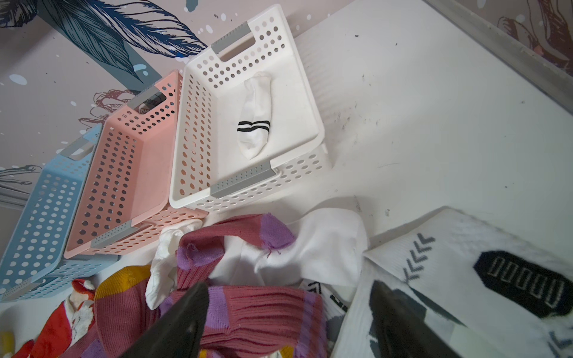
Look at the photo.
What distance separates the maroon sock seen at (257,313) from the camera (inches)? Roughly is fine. ~8 in
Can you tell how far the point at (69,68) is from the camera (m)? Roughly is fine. ~0.43 m
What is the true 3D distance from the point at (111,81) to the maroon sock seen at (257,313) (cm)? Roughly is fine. ~57 cm
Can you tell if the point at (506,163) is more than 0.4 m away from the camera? no
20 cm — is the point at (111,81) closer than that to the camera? no
